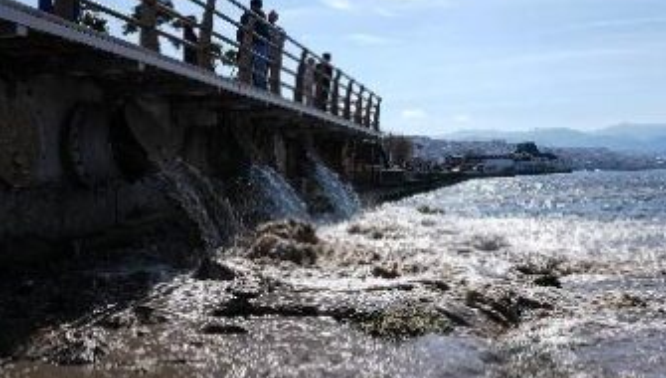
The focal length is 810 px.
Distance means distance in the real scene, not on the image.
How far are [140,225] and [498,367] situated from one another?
335 inches

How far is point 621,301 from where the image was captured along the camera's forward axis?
9.90 m

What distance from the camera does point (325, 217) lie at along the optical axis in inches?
827

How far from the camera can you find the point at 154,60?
11.3m

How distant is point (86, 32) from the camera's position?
9530 mm

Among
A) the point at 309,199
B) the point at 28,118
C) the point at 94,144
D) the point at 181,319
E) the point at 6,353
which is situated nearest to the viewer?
the point at 6,353

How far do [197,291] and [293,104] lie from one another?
33.3 feet

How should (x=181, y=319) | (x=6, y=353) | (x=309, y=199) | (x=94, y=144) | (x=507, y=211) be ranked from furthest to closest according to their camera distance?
(x=507, y=211) > (x=309, y=199) > (x=94, y=144) > (x=181, y=319) > (x=6, y=353)

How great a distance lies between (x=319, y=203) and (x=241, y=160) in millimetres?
5856

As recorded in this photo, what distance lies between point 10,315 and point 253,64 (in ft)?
35.7

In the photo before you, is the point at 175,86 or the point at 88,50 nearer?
the point at 88,50

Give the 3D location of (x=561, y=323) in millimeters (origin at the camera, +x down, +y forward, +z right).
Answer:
(1435, 8552, 2456)

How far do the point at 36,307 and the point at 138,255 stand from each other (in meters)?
3.67

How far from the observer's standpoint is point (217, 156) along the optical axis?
664 inches

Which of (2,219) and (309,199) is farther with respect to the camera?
(309,199)

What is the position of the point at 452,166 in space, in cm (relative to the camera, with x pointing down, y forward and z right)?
(-170, 5885, 882)

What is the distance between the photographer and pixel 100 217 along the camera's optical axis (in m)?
12.4

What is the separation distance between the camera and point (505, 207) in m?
33.7

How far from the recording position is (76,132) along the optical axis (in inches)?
451

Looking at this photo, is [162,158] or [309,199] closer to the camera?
[162,158]

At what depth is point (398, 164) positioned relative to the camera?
43712 millimetres

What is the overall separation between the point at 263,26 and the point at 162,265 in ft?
30.8

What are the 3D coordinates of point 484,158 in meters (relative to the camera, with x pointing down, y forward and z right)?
(-3.07, 78.83, 14.99)
